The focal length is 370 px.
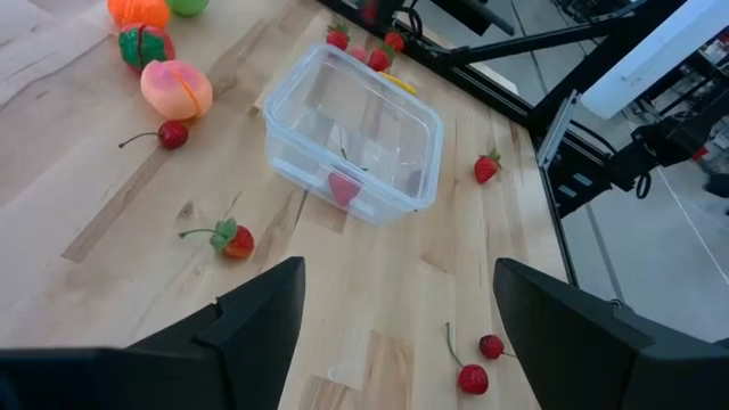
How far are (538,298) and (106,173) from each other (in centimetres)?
30.6

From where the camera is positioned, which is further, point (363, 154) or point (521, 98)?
point (521, 98)

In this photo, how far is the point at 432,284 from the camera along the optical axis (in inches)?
14.54

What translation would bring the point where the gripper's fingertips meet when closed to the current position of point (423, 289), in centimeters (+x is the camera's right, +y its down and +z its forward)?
(4.4, 6.0, 24.9)

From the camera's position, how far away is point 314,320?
28.8 cm

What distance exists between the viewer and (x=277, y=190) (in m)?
0.343

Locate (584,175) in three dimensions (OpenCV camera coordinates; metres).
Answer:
(0.457, -0.069, 0.770)

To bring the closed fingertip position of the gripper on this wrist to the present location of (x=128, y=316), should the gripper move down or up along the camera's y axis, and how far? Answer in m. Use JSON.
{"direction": "down", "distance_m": 0.048}

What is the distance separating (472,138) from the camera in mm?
593

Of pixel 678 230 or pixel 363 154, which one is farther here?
pixel 678 230

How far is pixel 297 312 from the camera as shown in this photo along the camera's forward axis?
0.097 metres

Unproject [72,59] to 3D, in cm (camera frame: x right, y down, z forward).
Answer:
(-25.6, -13.0, 31.7)

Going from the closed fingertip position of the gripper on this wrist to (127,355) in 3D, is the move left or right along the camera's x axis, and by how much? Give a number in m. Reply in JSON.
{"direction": "left", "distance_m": 0.035}

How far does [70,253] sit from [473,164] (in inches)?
18.70

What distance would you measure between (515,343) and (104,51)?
0.414 metres

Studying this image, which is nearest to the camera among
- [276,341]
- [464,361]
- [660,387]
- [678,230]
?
[660,387]

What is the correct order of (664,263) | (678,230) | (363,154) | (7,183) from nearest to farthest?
(7,183)
(363,154)
(664,263)
(678,230)

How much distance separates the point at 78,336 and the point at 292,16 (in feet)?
1.604

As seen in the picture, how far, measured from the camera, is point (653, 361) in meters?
0.055

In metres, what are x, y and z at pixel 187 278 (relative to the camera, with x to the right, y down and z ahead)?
(-0.128, 0.049, 0.260)

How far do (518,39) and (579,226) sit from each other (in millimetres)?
2025

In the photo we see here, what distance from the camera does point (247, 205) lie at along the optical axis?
31.9cm

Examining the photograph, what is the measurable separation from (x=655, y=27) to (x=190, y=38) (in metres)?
0.661

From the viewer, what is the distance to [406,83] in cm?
59.1

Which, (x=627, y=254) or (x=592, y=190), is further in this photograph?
(x=627, y=254)

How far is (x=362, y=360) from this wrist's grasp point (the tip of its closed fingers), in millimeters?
206

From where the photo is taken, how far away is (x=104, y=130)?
0.293 meters
